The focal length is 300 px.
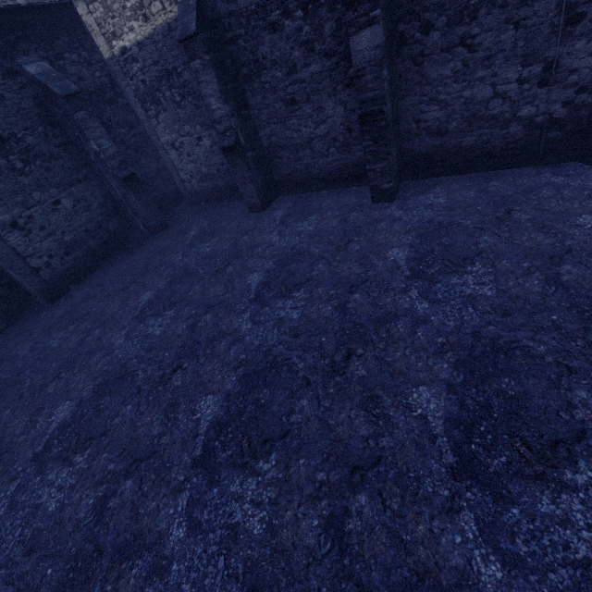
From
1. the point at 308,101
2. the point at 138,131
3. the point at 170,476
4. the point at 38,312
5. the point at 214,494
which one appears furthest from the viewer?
the point at 138,131

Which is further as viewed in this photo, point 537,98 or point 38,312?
point 38,312

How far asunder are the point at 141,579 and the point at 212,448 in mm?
1479

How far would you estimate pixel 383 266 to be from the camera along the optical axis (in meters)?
6.09

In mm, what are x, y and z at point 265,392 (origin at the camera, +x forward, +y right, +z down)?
(4707, -493, 1537)

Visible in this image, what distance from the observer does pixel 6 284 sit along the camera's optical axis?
30.7 ft

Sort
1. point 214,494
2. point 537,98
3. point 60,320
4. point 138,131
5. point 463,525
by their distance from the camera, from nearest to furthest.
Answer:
point 463,525, point 214,494, point 537,98, point 60,320, point 138,131

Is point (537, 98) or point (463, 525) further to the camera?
point (537, 98)

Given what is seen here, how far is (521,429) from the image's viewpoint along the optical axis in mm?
3314

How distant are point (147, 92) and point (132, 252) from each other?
548 centimetres

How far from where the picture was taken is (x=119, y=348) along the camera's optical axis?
6.80 m

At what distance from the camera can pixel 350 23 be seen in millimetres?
5852

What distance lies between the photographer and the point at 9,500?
4.67 m

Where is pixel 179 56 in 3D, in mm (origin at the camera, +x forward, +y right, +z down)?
(8727, -3422, -7049)

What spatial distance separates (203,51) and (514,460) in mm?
10092

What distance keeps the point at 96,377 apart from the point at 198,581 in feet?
15.1

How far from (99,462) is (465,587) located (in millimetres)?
5046

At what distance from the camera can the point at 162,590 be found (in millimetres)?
3229

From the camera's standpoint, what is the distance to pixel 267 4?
7.04 meters

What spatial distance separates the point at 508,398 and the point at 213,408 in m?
4.13

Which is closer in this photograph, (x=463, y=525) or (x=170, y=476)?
(x=463, y=525)

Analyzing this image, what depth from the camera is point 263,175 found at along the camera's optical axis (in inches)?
389

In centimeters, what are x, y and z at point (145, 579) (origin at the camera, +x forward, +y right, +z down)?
(335, -170, 321)
